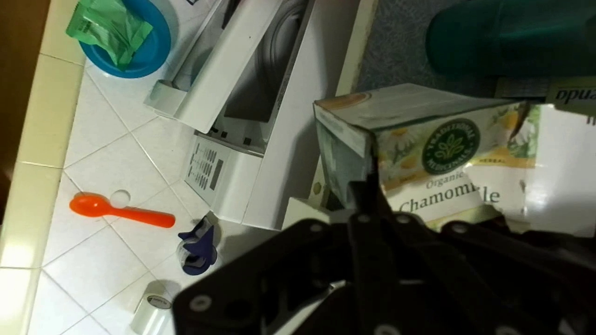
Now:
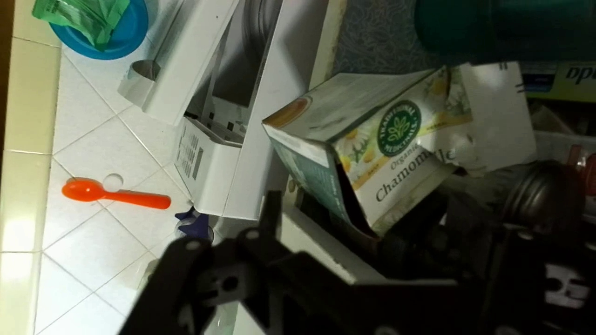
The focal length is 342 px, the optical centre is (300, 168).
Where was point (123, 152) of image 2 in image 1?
[133, 169]
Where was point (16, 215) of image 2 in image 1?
[20, 229]
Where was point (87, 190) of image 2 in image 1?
[95, 205]
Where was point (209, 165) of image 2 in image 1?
[232, 172]
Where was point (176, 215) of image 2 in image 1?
[179, 234]
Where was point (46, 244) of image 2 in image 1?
[47, 260]
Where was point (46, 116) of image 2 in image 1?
[62, 130]
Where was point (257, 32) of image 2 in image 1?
[268, 62]
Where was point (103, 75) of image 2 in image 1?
[121, 93]
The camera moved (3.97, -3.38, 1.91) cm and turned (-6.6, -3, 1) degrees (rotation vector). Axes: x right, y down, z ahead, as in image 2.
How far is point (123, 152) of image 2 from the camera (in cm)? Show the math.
Same point in image 1: (133, 169)
Lens distortion: small
Corrected for the turn = (133, 169) rotated by (6.6, 3, -1) degrees = (153, 133)
Shift in x = 153 − 123 = 30 px
Pixels from centre = 153 − 300 = -147 px
Depth = (focal length × move right − pixels from centre × move ahead) / shift = (342 × 3.97 − (-147) × 1.91) / 30 = (1357.74 − (-280.77)) / 30 = 1638.51 / 30 = 54.6 cm
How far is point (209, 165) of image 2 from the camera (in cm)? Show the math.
Same point in image 1: (232, 172)
Lens distortion: small
Corrected for the turn = (232, 172) rotated by (6.6, 3, -1) degrees = (250, 134)
Shift in x = 250 − 209 = 41 px
Pixels from centre = 250 − 300 = -50 px
Depth = (focal length × move right − pixels from centre × move ahead) / shift = (342 × 3.97 − (-50) × 1.91) / 41 = (1357.74 − (-95.5)) / 41 = 1453.24 / 41 = 35.4 cm
